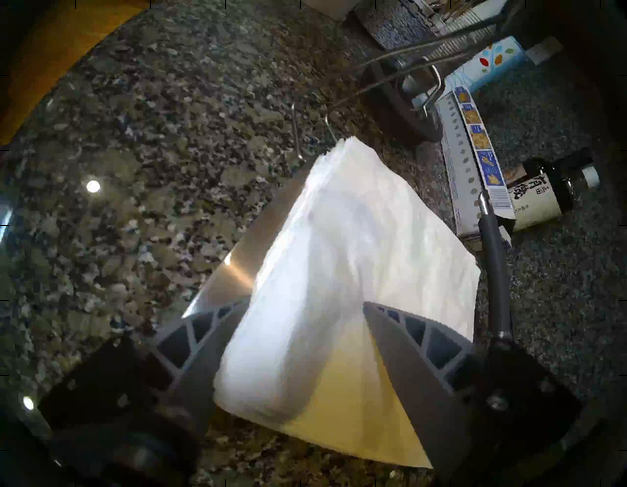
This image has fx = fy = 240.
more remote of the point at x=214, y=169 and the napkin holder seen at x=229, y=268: The point at x=214, y=169.
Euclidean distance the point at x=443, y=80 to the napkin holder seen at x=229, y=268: 12.9 inches.
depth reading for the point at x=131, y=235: 4.3 inches.
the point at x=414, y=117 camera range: 10.7 inches.
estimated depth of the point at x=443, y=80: 10.2 inches.
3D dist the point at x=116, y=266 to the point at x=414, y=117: 12.7 inches.
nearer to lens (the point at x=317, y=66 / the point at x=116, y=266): The point at x=116, y=266.
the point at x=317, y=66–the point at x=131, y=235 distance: 10.2 inches.
